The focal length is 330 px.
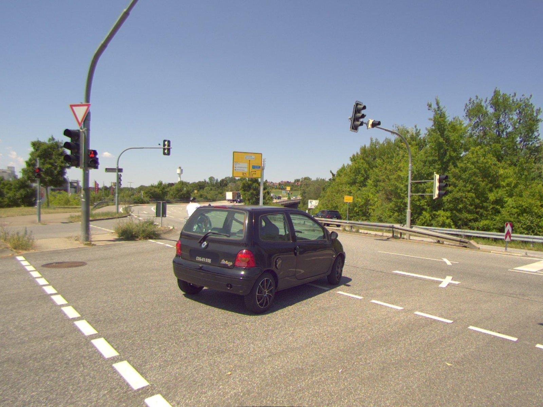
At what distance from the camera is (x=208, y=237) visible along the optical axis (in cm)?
415

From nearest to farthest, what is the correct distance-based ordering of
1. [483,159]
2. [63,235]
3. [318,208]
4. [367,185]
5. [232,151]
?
[63,235], [483,159], [367,185], [232,151], [318,208]

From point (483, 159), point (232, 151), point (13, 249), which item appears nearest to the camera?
point (13, 249)

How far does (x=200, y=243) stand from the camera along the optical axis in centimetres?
412

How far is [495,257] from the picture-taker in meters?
11.4

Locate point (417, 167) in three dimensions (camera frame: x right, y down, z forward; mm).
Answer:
(11485, -2706, 26260)

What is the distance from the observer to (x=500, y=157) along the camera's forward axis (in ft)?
82.3

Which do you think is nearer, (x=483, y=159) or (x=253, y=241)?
(x=253, y=241)

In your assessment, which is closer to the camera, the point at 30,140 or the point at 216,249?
the point at 216,249

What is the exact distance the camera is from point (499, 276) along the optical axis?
759 cm

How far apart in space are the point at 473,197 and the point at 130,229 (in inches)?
855

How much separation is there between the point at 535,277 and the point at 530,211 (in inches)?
618

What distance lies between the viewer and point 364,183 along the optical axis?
38.0m

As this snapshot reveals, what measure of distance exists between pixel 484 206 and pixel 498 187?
115 inches

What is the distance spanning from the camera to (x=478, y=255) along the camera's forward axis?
11680 millimetres

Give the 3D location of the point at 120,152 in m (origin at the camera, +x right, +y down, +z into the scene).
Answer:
(-13.25, -4.30, 29.43)

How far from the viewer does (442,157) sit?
25.5 meters

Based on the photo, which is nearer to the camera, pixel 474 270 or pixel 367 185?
pixel 474 270

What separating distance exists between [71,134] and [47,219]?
33.3 feet

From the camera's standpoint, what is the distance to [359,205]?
36.9m

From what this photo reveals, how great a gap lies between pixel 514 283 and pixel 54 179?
4288 centimetres

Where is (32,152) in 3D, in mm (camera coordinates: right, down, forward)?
(-27213, -5529, 38310)

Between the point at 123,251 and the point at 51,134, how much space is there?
37.7 meters
